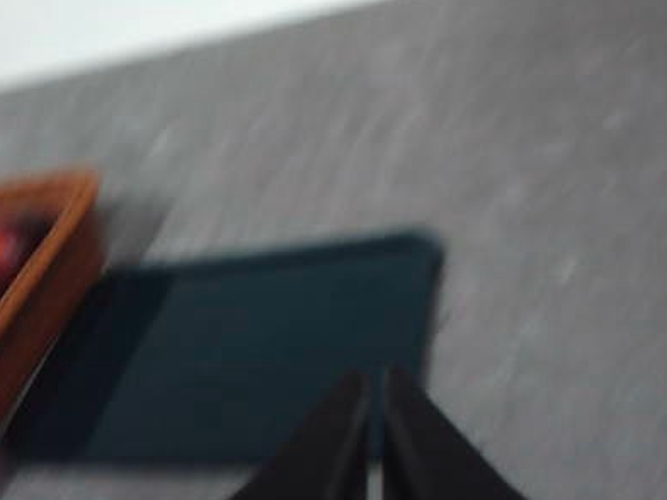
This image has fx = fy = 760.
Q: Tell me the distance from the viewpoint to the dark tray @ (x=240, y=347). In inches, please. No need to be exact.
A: Approx. 19 inches
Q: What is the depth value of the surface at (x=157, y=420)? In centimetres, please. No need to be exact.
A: Approx. 46 centimetres
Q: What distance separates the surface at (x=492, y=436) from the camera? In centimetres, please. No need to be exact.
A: Approx. 36 centimetres
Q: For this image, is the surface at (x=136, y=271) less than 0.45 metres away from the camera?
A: No
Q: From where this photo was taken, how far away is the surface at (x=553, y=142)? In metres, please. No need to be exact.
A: Approx. 0.49 metres
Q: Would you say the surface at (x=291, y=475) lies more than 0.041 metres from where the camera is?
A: Yes
